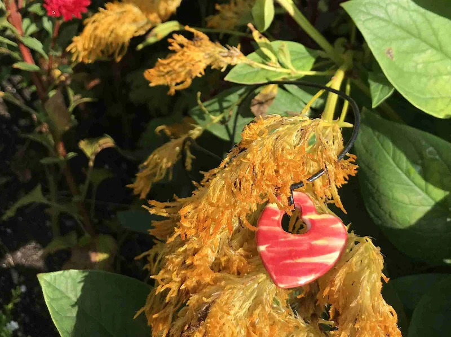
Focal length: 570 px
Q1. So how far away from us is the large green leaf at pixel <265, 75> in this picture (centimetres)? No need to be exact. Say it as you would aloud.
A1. Thirty-two centimetres

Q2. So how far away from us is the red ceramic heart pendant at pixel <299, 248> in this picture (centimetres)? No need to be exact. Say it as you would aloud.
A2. Twenty-three centimetres

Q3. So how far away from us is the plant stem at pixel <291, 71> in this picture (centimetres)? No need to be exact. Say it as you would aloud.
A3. Thirty-two centimetres

